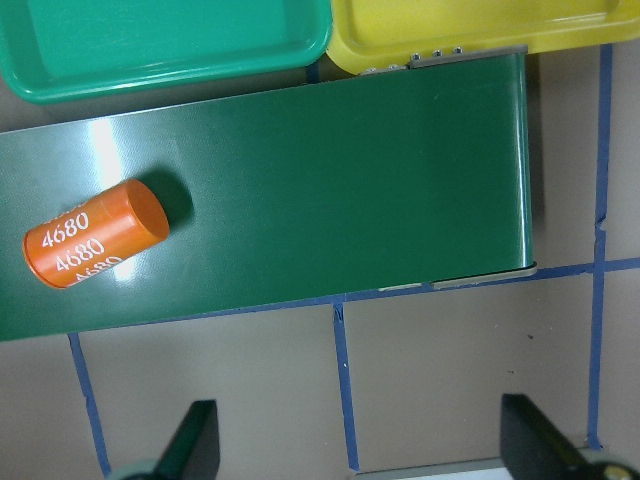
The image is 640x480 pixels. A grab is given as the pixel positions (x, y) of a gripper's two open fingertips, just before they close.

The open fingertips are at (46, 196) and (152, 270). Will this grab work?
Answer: Yes

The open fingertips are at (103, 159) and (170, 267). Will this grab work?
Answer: Yes

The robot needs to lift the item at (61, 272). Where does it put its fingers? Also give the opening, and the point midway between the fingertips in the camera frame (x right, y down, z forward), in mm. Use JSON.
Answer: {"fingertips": [[74, 189], [126, 276]], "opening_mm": 69, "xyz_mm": [-154, -5, 324]}

